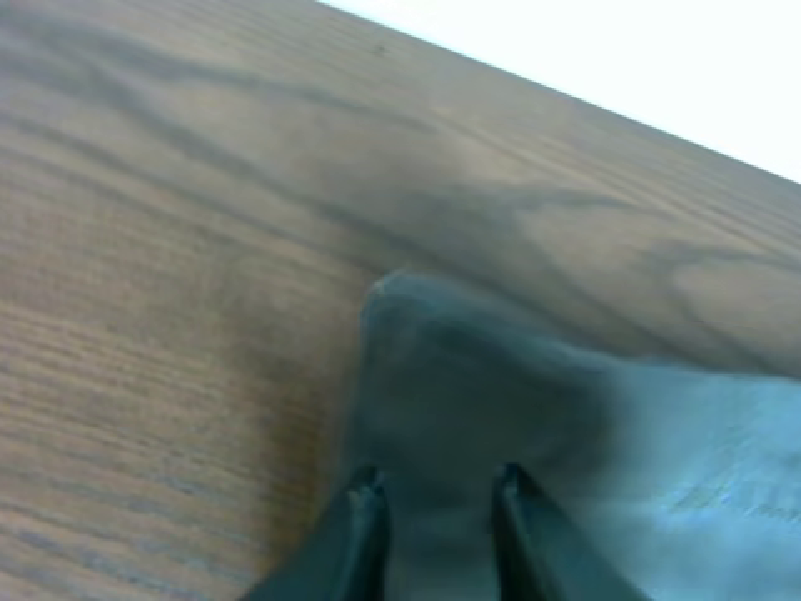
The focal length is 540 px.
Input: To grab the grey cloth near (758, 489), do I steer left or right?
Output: Right.
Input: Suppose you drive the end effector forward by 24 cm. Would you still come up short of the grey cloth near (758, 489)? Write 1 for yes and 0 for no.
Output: 0
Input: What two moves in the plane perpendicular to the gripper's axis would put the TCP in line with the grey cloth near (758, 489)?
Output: Right by 13.8 cm, then down by 10.4 cm.
